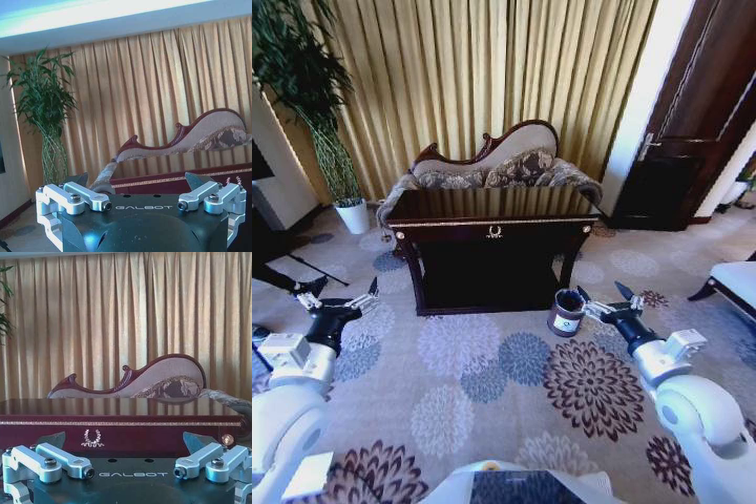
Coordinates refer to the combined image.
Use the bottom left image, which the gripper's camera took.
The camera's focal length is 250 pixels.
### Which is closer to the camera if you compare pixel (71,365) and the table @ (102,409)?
The table @ (102,409), by the look of it.

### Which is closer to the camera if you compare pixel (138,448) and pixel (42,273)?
Pixel (138,448), by the look of it.

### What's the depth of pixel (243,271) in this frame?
Maybe 3.06 m.

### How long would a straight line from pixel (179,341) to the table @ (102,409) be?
Roughly 2.24 m in a straight line.

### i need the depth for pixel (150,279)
3.10 m, roughly.

